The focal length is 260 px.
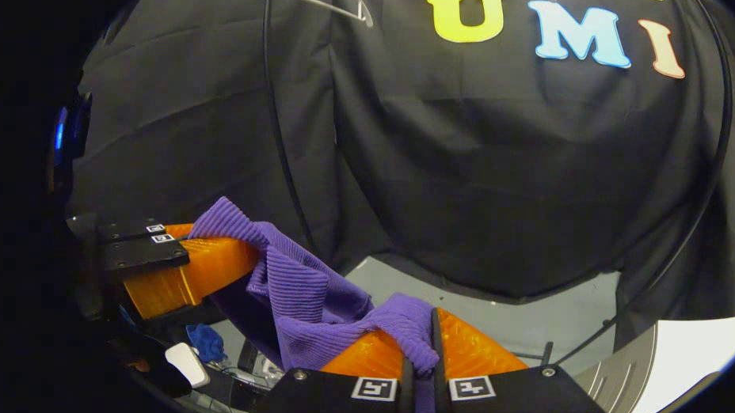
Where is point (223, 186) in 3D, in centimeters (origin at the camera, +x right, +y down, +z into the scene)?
(-49.9, -6.8, 77.0)

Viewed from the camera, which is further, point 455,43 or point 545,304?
point 545,304

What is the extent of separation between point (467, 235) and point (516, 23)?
0.915m

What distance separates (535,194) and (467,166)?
0.257m

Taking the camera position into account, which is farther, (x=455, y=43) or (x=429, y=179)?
(x=429, y=179)

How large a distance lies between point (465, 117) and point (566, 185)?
1.395 feet

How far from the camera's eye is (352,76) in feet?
2.929

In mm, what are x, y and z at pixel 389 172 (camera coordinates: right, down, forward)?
(83, -153, 987)

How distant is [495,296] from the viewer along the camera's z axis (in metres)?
1.009

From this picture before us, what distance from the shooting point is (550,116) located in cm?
56.2

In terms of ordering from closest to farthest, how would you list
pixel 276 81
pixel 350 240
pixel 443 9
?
pixel 443 9, pixel 276 81, pixel 350 240

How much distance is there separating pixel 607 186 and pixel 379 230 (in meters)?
1.064

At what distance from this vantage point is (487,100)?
26.04 inches

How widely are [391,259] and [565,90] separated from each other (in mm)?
1183

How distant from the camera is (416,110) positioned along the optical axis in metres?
0.796

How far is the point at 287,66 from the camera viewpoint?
806 millimetres

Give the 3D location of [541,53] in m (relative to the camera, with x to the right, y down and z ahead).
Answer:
(0.495, -0.535, 0.499)

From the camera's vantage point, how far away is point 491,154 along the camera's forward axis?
2.346 ft

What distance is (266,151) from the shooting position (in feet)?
2.796

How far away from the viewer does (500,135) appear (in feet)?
2.224

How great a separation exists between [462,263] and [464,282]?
0.451ft

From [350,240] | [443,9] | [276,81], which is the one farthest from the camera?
[350,240]
